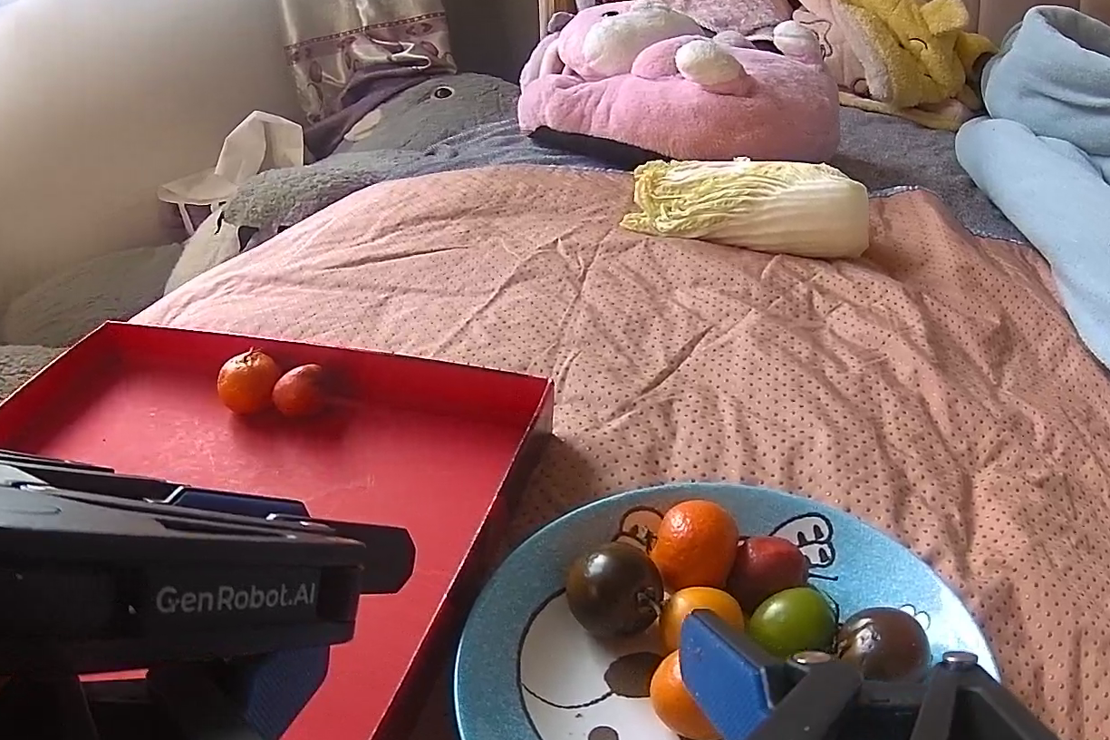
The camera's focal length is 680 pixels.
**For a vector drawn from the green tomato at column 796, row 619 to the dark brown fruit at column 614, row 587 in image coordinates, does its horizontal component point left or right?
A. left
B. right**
A

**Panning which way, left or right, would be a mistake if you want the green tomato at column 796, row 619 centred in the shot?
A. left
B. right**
A

